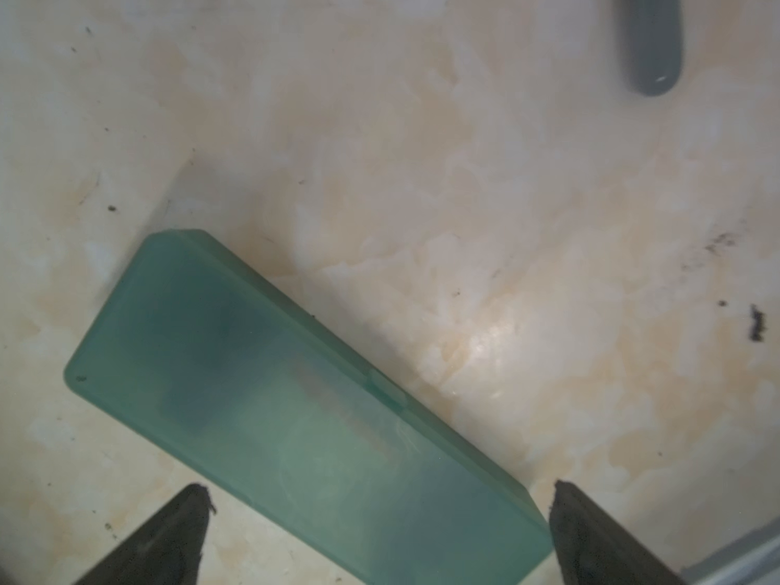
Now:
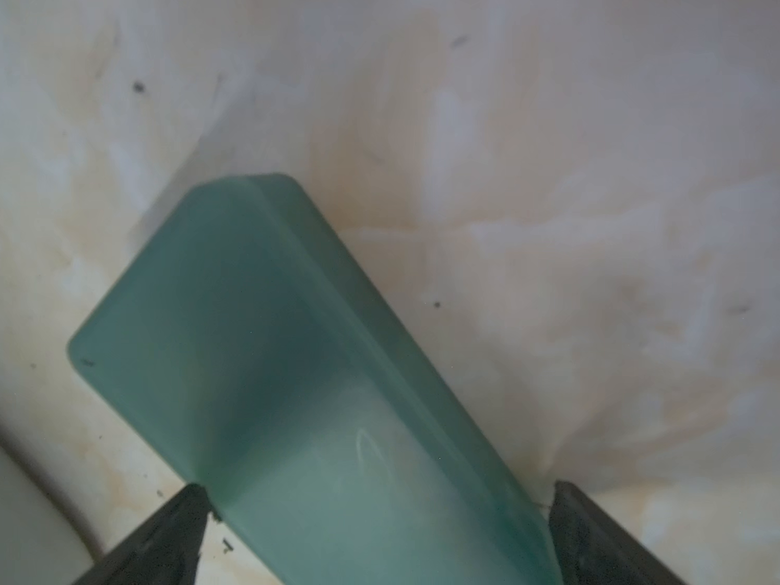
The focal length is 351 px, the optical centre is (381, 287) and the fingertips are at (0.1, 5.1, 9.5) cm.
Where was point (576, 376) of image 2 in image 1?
[415, 337]
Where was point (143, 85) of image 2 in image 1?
[115, 207]
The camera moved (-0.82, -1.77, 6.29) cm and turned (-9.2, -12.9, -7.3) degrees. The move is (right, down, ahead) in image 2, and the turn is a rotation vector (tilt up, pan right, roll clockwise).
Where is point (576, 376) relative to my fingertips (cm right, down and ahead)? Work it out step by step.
Same point in image 1: (415, 337)
Lens distortion: small
Without the rotation = (415, 337) rotated by (9.2, 12.9, 7.3) degrees = (494, 290)
Shift in y = 290 − 376 = -86 px
Pixels from centre = 290 − 287 = 3 px
Depth = (focal length × move down − pixels from centre × move ahead) ÷ shift = (351 × (-1.77) − 3 × 6.29) ÷ (-86) = (-621.27 − 18.87) ÷ (-86) = -640.14 ÷ (-86) = 7.4 cm
Right of the camera = (x − centre x) × depth ÷ focal length = (576 − 381) × 7.4 ÷ 351 = 4.1 cm
Down from the camera = (y − centre y) × depth ÷ focal length = (376 − 287) × 7.4 ÷ 351 = 1.9 cm
Offset = (right, down, depth) − fingertips = (4.1, 1.9, 7.4) − (0.1, 5.1, 9.5) = (4.0, -3.2, -2.1) cm
Would closing now pinch that exact spot? no
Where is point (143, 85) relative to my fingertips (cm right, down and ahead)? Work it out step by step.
Same point in image 1: (115, 207)
Lens distortion: small
Without the rotation = (115, 207) rotated by (9.2, 12.9, 7.3) degrees = (227, 133)
Shift in x = 227 − 143 = 84 px
Pixels from centre = 227 − 381 = -154 px
Depth = (focal length × move right − pixels from centre × move ahead) ÷ shift = (351 × (-0.82) − (-154) × 6.29) ÷ 84 = (-287.82 − (-968.66)) ÷ 84 = 680.84 ÷ 84 = 8.1 cm
Right of the camera ≈ -5.5 cm
Down from the camera ≈ -4.4 cm
Offset = (right, down, depth) − fingertips = (-5.5, -4.4, 8.1) − (0.1, 5.1, 9.5) = (-5.6, -9.5, -1.4) cm
Would closing now pinch that exact spot? no
